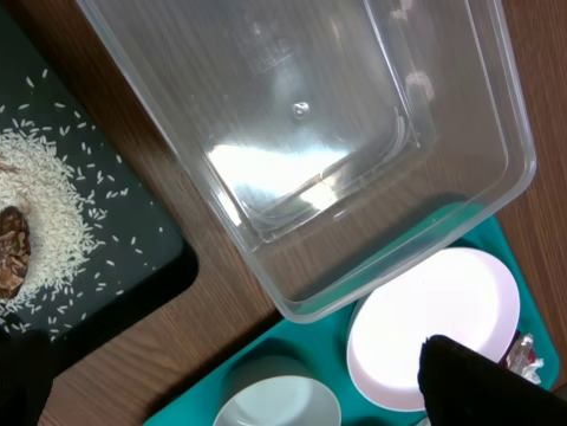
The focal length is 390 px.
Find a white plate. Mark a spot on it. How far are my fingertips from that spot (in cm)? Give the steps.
Where the fingertips would meet: pixel (234, 350), depth: about 9.5 cm
White plate: pixel (451, 297), depth: about 38.6 cm
Forward = object depth - fingertip depth = 38.6 - 9.5 = 29.1 cm
Right of the fingertips: about 21.7 cm
Down from the fingertips: about 5.1 cm
Total distance = sqrt(forward^2 + right^2 + down^2) = sqrt(29.1^2 + 21.7^2 + 5.1^2) = 36.7 cm
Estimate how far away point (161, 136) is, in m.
0.291
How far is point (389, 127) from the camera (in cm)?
31.9
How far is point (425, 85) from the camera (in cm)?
29.3
